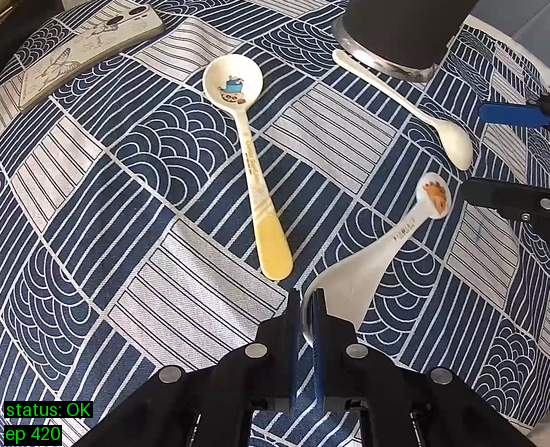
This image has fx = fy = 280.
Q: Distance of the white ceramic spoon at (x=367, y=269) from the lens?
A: around 5.4 inches
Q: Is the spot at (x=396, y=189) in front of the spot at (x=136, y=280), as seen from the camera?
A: no
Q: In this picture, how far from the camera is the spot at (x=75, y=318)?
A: around 4.9 inches
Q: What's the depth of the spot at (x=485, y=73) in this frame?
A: around 10.3 inches
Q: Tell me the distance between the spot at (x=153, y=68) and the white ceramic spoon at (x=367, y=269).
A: around 8.7 inches
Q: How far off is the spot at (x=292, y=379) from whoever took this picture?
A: around 2.7 inches
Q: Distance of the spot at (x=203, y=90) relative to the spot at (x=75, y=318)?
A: around 6.8 inches
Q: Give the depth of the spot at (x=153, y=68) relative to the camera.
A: around 7.3 inches
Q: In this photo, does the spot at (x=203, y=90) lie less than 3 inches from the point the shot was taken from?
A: no
